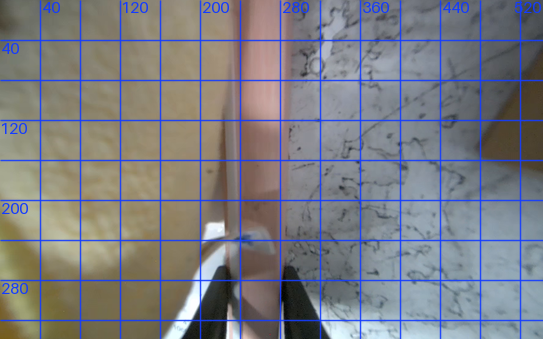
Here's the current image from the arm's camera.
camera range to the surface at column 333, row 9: 0.072 m
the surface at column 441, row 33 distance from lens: 0.070 m
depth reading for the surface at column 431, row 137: 0.077 m
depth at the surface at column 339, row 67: 0.076 m
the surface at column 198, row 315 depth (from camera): 0.067 m
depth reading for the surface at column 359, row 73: 0.076 m
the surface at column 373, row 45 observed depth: 0.073 m
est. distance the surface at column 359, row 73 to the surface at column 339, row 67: 0.007 m
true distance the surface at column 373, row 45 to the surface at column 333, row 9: 0.018 m
